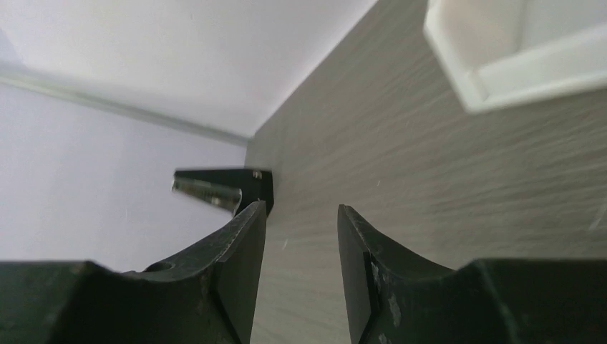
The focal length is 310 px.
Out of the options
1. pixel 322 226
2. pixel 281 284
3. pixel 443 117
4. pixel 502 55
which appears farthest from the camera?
pixel 281 284

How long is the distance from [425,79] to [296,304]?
33.8 centimetres

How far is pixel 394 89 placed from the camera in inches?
13.75

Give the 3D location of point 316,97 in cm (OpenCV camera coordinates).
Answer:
(2.0, -13.5, 55.5)

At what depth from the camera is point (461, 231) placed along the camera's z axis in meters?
0.233

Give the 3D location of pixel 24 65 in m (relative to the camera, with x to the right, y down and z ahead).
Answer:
(-0.686, -0.263, 0.750)

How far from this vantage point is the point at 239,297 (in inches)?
3.56

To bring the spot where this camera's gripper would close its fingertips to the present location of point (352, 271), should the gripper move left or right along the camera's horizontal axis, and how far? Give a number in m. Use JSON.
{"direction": "right", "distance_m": 0.018}

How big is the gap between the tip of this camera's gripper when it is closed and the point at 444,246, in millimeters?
153

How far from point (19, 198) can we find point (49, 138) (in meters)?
0.164

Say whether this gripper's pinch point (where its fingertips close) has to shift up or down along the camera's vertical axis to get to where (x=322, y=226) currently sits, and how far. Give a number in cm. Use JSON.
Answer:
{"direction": "down", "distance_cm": 5.7}

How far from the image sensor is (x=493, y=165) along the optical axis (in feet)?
0.727

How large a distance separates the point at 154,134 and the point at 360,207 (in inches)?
30.31

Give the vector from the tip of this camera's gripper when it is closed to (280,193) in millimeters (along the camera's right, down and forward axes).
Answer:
(-45, 22, 461)

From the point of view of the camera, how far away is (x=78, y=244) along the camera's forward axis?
78.2 cm

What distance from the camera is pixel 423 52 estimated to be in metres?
0.318

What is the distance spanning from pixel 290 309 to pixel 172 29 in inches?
20.56

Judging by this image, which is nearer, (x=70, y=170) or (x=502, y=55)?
(x=502, y=55)

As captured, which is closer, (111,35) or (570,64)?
(570,64)

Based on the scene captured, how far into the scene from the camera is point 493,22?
0.215 m

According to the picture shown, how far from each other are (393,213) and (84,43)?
70.3 centimetres

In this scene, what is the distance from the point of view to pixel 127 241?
830mm

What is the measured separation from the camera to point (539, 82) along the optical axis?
0.590 ft

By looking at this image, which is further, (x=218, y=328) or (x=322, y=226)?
(x=322, y=226)

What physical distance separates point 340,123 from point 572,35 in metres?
0.285

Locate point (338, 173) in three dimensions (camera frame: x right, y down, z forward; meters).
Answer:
(0.046, 0.001, 0.421)

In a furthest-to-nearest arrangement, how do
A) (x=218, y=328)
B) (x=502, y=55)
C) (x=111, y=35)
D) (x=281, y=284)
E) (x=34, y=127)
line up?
(x=34, y=127) > (x=111, y=35) > (x=281, y=284) > (x=502, y=55) > (x=218, y=328)
